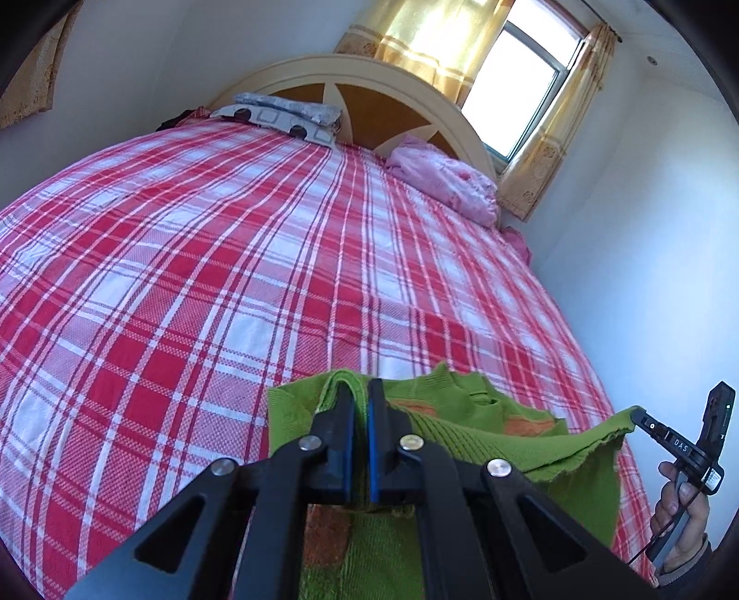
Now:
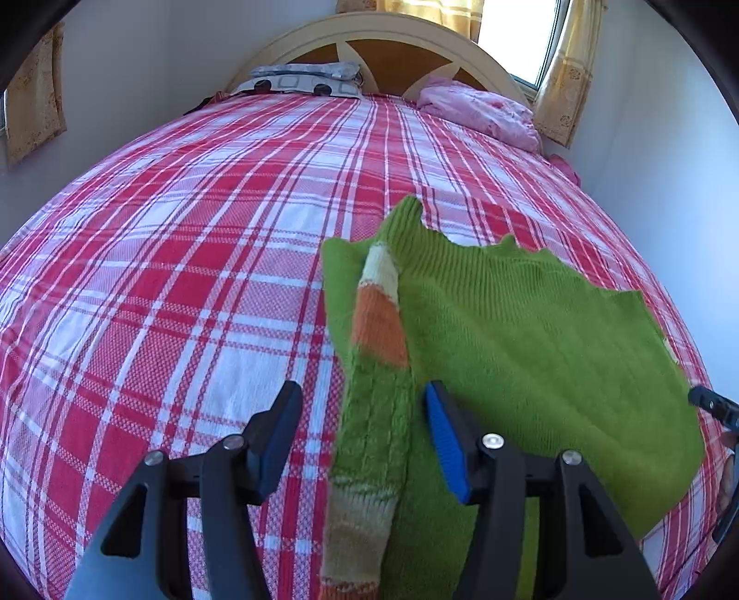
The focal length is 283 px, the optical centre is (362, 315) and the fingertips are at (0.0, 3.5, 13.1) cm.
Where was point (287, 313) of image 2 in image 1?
[234, 449]
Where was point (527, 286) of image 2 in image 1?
[454, 418]
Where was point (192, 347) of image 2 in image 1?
[155, 472]
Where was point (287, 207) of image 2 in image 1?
[237, 318]
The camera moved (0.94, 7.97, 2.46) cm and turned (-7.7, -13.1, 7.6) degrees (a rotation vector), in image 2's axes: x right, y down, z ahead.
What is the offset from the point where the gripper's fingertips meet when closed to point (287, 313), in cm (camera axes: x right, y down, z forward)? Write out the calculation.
Same point in image 1: (234, 449)
Lens distortion: too large to triangulate
Estimated depth ≈ 16.9 cm
Right of the camera = (x − centre x) × depth / focal length = (287 − 362) × 16.9 / 283 = -4.5 cm
Down from the camera = (y − centre y) × depth / focal length = (313 − 315) × 16.9 / 283 = -0.1 cm
Offset = (right, down, depth) − fingertips = (-4.5, -0.1, 16.9) − (0.0, 3.5, 13.1) = (-4.5, -3.6, 3.8) cm
Between the fingers? no
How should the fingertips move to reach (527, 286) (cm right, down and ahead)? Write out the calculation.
Same point in image 1: (454, 418)
Lens distortion: too large to triangulate
Estimated depth ≈ 20.7 cm
Right of the camera ≈ 13.8 cm
Down from the camera ≈ -2.4 cm
Offset = (right, down, depth) − fingertips = (13.8, -2.4, 20.7) − (0.0, 3.5, 13.1) = (13.8, -5.9, 7.6) cm
Between the fingers? no
